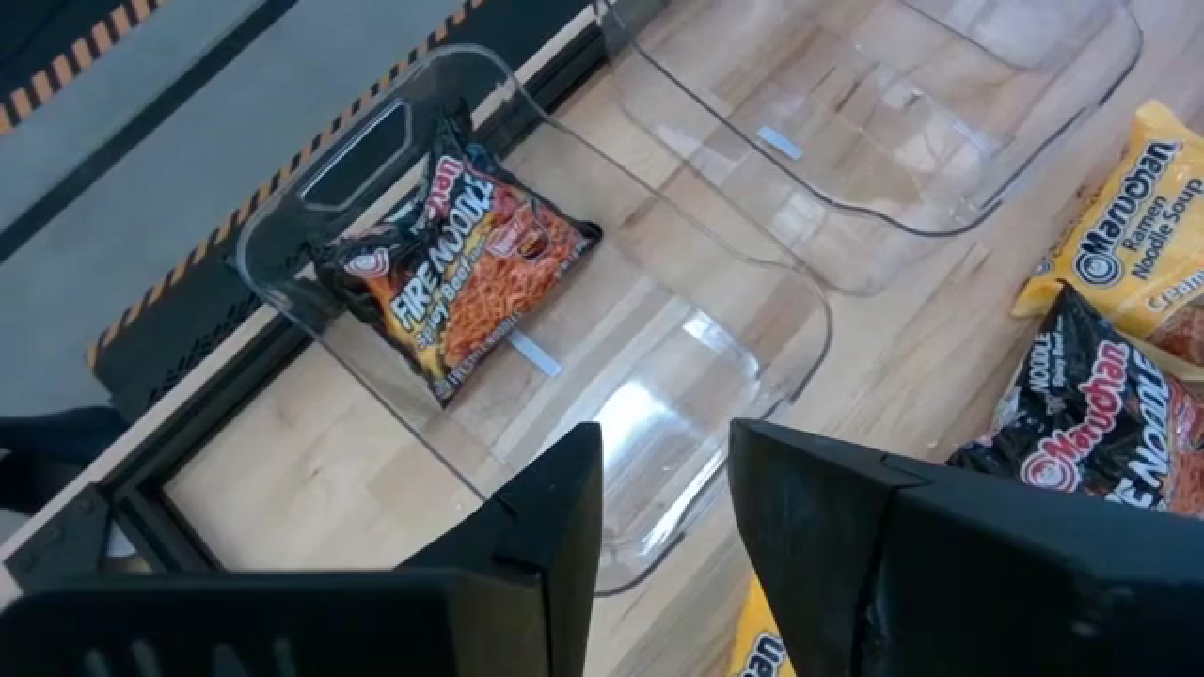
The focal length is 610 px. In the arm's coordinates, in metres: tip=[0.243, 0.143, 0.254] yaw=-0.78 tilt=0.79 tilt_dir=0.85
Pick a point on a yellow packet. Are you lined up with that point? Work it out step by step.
Yellow packet: at (1125, 256)
Spot straight below the gripper: (655, 570)
Error right in the picture ≈ 0.270 m
Error up in the picture ≈ 0.159 m
Picture right, in the arm's axes = (cos(yaw), sin(yaw)) = (cos(-0.78), sin(-0.78)) = (0.711, -0.703)
Picture up, in the arm's axes = (-sin(yaw), cos(yaw)) = (0.703, 0.711)
Move = error right * picture right + error up * picture up = 0.270 * (0.711, -0.703) + 0.159 * (0.703, 0.711) = (0.304, -0.077) m
Target = tip + move = (0.243, 0.143) + (0.304, -0.077) = (0.547, 0.066) m
Length of the move = sqrt(0.304^2 + (-0.077)^2) = 0.314 m
Lined up (within 0.02 m)? 0.314 >= 0.02, so no
